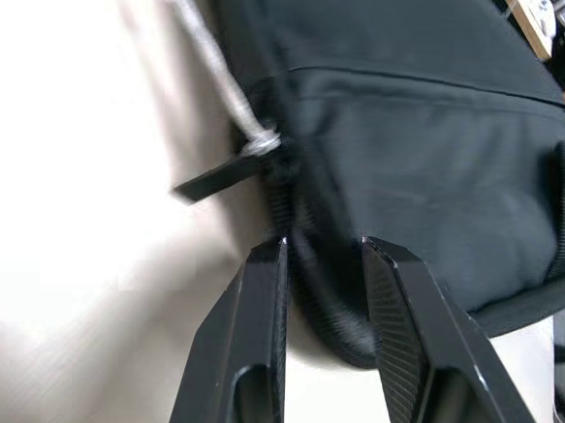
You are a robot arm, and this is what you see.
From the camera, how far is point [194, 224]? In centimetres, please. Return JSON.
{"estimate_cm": 11.3}
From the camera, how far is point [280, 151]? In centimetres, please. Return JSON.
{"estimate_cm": 10.6}
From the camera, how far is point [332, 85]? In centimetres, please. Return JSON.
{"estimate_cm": 12.4}
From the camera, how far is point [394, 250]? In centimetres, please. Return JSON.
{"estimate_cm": 8.5}
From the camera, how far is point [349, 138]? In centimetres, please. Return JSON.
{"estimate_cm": 12.0}
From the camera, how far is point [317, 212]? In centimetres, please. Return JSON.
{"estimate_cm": 10.2}
